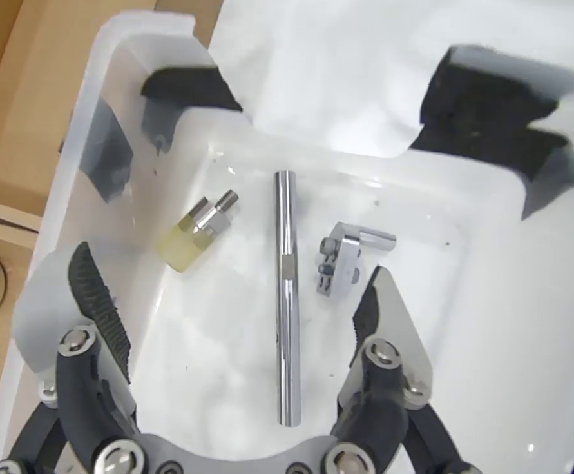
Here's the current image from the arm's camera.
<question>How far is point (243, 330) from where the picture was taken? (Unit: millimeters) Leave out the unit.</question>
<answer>192</answer>
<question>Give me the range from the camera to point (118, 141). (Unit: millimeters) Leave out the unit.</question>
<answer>138</answer>
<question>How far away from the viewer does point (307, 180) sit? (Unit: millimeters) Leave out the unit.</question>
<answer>202</answer>
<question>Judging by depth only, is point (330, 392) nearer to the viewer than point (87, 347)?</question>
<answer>No</answer>
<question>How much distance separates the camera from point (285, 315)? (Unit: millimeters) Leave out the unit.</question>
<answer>187</answer>
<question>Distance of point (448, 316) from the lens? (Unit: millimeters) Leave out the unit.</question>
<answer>186</answer>
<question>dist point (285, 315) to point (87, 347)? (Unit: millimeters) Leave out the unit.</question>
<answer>126</answer>
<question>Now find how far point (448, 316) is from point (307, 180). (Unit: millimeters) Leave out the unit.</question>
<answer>113</answer>
